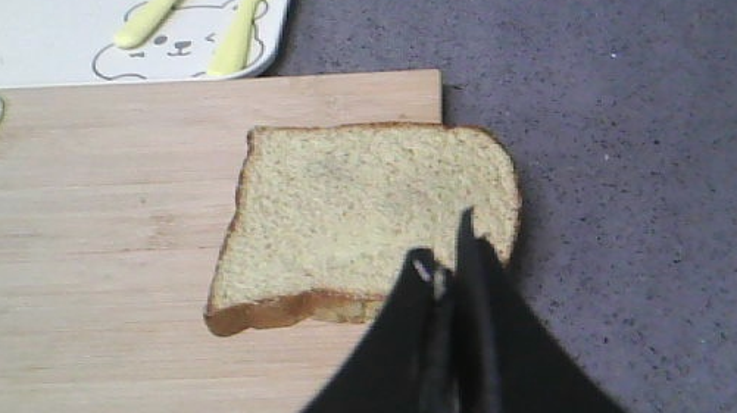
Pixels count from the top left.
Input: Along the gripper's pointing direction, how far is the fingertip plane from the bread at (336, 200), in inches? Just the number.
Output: 8.7
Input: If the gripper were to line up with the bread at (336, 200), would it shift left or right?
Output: left
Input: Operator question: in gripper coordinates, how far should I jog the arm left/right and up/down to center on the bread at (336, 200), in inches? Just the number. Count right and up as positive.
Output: -2.2, -4.0
